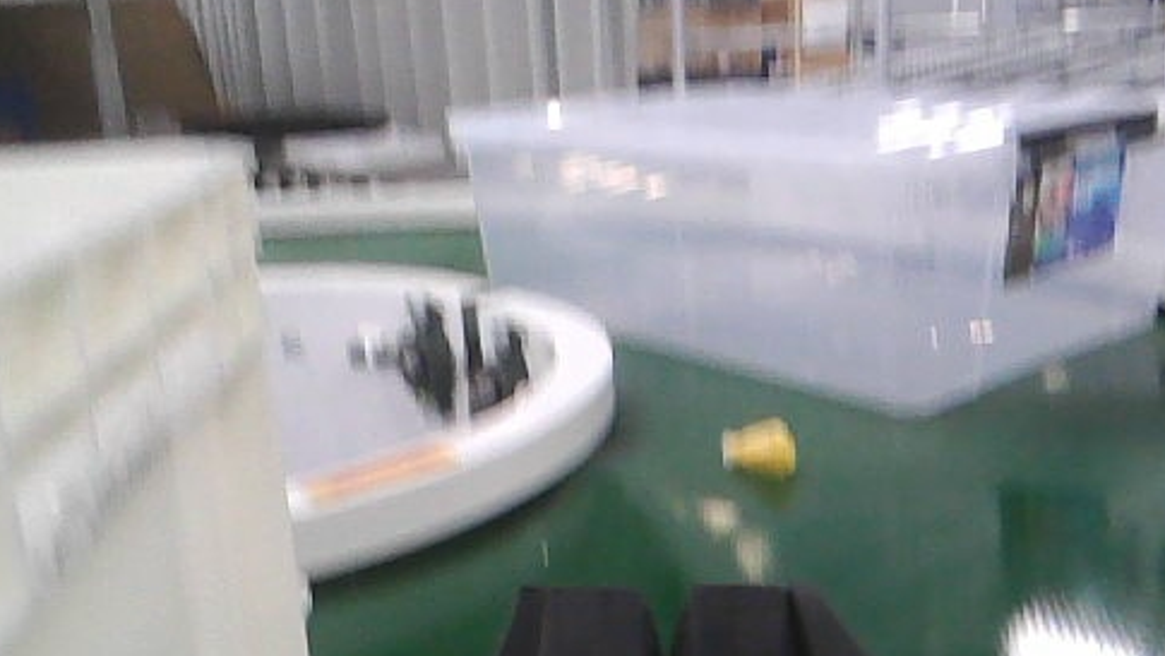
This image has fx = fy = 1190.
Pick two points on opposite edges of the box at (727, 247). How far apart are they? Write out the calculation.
True span ≈ 59.7 cm
Edge pixels: (487, 245), (1162, 253)
Span in the image = √((1162 − 487)² + (253 − 245)²) = 675 px
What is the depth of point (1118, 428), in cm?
74.6
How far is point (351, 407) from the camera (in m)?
1.095
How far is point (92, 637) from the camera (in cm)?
26.2
